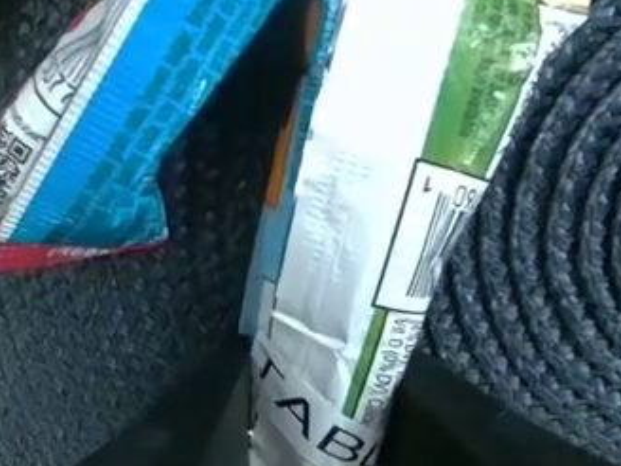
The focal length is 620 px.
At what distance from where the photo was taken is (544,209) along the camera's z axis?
3.98 inches

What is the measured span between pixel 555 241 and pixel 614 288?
13mm

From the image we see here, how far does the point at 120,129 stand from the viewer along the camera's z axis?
3.25 inches

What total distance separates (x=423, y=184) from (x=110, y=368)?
0.070 meters

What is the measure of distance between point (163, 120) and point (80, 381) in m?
0.059

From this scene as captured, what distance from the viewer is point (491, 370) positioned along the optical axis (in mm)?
109

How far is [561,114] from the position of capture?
0.316 feet

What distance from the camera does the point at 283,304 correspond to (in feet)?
0.283

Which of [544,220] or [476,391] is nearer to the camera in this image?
[476,391]

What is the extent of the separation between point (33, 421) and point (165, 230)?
0.052 meters

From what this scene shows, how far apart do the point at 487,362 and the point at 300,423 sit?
0.038 m

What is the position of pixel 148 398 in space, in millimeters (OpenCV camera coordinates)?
(-31, 32, 114)

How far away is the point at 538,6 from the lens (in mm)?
75

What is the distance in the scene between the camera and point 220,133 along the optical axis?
0.329 feet

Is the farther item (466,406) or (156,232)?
(156,232)

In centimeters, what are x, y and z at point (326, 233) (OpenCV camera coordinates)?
(0.2, 0.0, 8.1)

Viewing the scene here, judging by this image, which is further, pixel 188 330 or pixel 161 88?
pixel 188 330

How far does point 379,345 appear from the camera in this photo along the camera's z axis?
0.083 meters

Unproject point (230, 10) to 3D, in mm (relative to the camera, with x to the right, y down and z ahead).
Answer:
(-10, -28, 77)

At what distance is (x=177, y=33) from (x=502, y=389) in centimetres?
8.0

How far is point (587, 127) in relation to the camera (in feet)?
0.318
